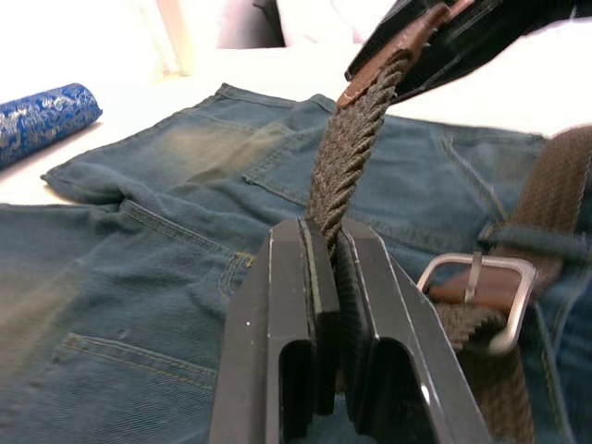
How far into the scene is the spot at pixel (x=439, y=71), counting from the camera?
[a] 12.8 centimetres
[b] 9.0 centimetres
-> a
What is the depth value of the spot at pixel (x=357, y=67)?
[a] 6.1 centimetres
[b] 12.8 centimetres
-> b
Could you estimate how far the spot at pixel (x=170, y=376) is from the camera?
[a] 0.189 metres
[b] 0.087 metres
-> a
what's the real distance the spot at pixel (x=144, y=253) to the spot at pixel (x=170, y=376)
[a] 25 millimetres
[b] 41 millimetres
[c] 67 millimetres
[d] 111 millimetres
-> d
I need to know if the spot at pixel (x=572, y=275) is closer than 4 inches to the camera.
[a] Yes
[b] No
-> b
